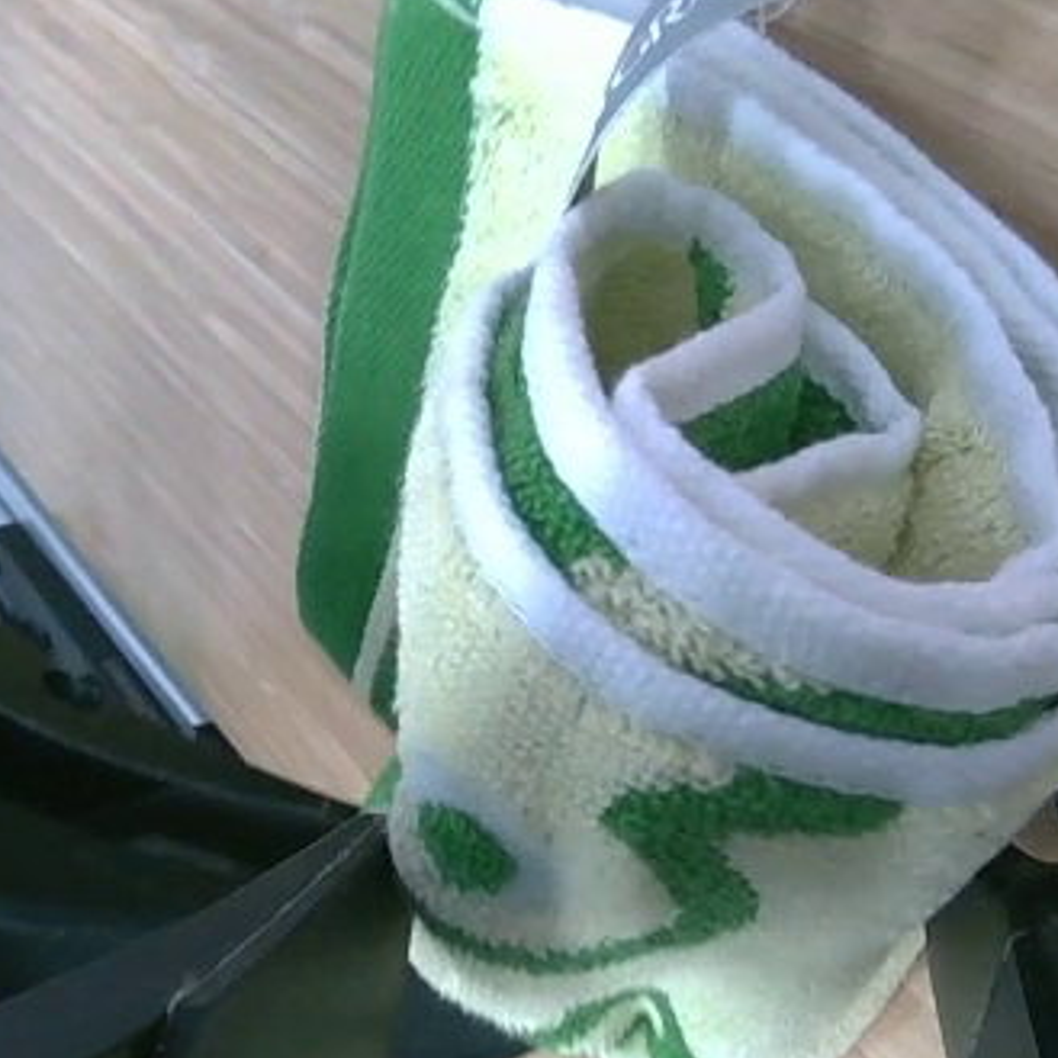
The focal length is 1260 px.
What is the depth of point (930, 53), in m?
0.127
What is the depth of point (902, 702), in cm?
9.5
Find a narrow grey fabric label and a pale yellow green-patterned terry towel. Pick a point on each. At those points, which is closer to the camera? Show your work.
Narrow grey fabric label: at (693, 4), depth: about 11.4 cm
Pale yellow green-patterned terry towel: at (770, 577), depth: about 9.1 cm
Comparison: 9.1 < 11.4
Closer: pale yellow green-patterned terry towel
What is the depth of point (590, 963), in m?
0.125
